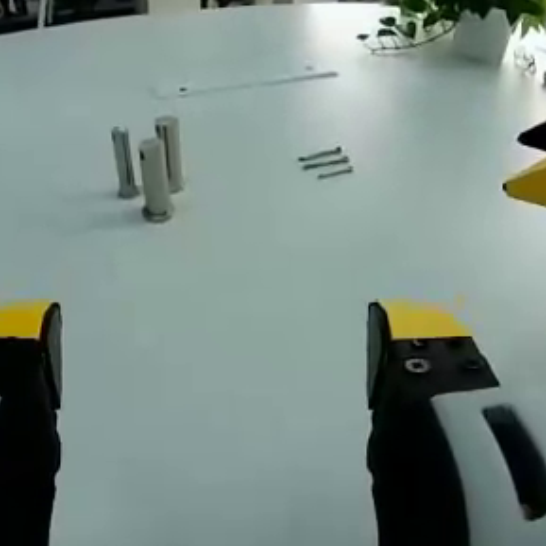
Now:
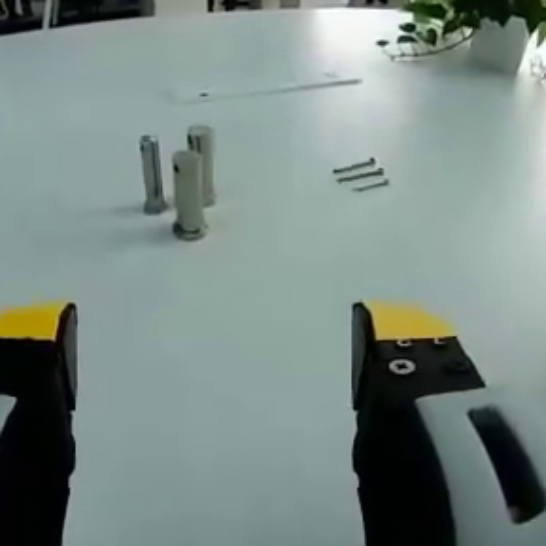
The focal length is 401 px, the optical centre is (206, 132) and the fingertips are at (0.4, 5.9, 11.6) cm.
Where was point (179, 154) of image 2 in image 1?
[145, 143]
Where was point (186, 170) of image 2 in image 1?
[151, 158]
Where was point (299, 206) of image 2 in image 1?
[269, 193]
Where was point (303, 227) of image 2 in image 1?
[268, 212]
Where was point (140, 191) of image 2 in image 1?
[114, 179]
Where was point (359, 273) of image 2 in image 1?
[328, 258]
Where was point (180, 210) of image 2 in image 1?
[148, 195]
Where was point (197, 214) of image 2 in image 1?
[163, 198]
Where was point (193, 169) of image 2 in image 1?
[157, 156]
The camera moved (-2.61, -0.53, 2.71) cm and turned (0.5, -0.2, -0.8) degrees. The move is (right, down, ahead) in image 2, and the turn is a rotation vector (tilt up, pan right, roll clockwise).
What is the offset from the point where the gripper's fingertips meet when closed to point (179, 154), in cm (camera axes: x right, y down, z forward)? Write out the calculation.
Same point in image 1: (145, 143)
Lens distortion: small
With the camera's turn undone = (145, 143) rotated by (-0.5, 0.2, 0.8) degrees = (146, 146)
Parallax in x = 146 − 179 = -33 px
Pixels from centre = 146 − 206 = -60 px
Depth = (focal length × move right − pixels from centre × move ahead) / parallax = (401 × (-2.61) − (-60) × 2.71) / (-33) = (-1046.61 − (-162.6)) / (-33) = -884.01 / (-33) = 26.8 cm
Right of the camera = (x − centre x) × depth / focal length = (179 − 206) × 26.8 / 401 = -1.8 cm
Down from the camera = (y − centre y) × depth / focal length = (154 − 132) × 26.8 / 401 = 1.5 cm
From the fingertips = (right, down, depth) − fingertips = (-1.8, 1.5, 26.8) − (0.4, 5.9, 11.6) = (-2.2, -4.4, 15.2) cm
Between the fingers? no
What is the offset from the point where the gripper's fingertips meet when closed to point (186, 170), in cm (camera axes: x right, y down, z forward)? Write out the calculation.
Same point in image 1: (151, 158)
Lens distortion: small
With the camera's turn undone = (151, 158) rotated by (-0.5, 0.2, 0.8) degrees = (152, 161)
Parallax in x = 152 − 186 = -34 px
Pixels from centre = 152 − 206 = -54 px
Depth = (focal length × move right − pixels from centre × move ahead) / parallax = (401 × (-2.61) − (-54) × 2.71) / (-34) = (-1046.61 − (-146.34)) / (-34) = -900.27 / (-34) = 26.5 cm
Right of the camera = (x − centre x) × depth / focal length = (186 − 206) × 26.5 / 401 = -1.3 cm
Down from the camera = (y − centre y) × depth / focal length = (170 − 132) × 26.5 / 401 = 2.5 cm
From the fingertips = (right, down, depth) − fingertips = (-1.3, 2.5, 26.5) − (0.4, 5.9, 11.6) = (-1.7, -3.4, 14.9) cm
Between the fingers? no
